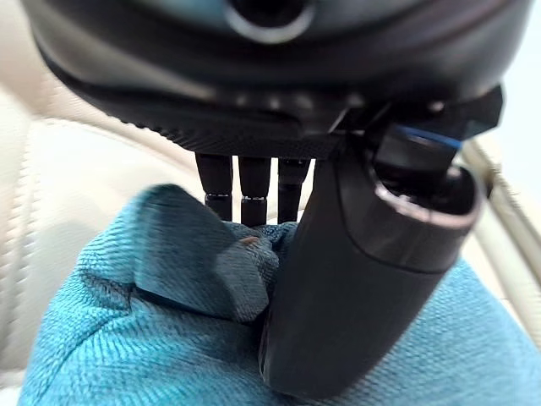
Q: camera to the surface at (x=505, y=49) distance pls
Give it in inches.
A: 1.6 inches
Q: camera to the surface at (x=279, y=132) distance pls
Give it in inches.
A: 2.2 inches
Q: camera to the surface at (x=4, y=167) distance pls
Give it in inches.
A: 5.2 inches
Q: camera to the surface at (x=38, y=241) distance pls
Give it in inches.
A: 5.3 inches
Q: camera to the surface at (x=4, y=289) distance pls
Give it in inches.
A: 4.7 inches
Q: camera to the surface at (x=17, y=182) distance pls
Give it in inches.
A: 5.3 inches
